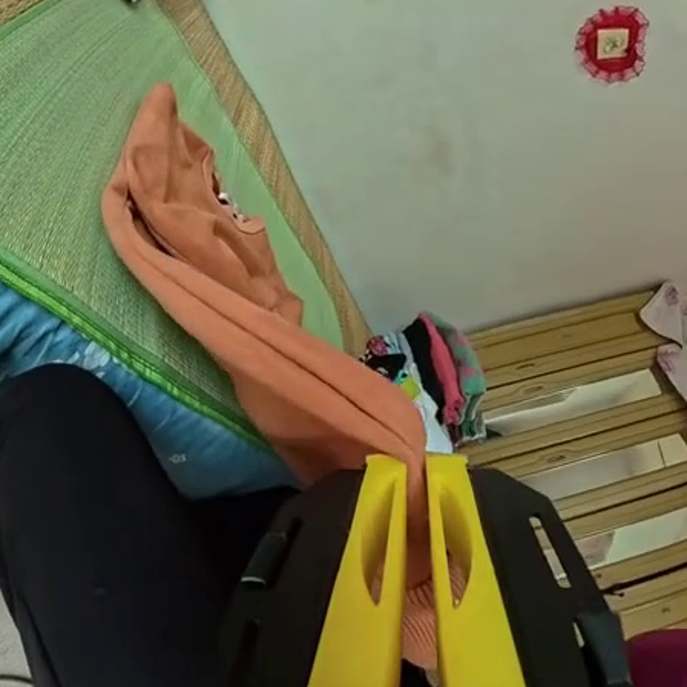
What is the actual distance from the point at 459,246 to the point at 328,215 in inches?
29.22

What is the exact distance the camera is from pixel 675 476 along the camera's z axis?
79.12 inches

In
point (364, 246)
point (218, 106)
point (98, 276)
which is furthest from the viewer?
point (364, 246)

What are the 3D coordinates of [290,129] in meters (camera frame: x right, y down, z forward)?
(-0.232, -0.870, 1.690)

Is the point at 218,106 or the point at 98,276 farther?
the point at 218,106

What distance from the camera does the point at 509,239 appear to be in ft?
7.586

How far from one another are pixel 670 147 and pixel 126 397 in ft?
8.273

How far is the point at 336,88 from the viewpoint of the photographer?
1.567 metres

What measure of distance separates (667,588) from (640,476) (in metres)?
0.714

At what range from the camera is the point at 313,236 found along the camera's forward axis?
192.8 centimetres

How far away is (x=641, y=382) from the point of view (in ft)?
7.765

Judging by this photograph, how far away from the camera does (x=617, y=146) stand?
70.05 inches

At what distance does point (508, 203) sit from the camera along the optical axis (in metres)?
2.094

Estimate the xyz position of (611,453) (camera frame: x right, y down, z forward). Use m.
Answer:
(1.647, 0.604, 2.245)

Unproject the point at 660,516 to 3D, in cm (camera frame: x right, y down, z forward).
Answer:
(188.5, 93.0, 194.0)

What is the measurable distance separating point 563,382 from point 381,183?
166.9 cm

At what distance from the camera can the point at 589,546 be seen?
201.9 cm

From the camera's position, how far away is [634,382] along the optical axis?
239.0cm

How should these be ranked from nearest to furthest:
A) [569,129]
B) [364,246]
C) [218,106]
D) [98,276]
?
[98,276] → [218,106] → [569,129] → [364,246]

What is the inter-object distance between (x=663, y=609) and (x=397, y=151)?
9.057ft

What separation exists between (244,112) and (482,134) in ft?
3.254

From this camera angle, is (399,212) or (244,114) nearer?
(244,114)

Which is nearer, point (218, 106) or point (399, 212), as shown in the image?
point (218, 106)
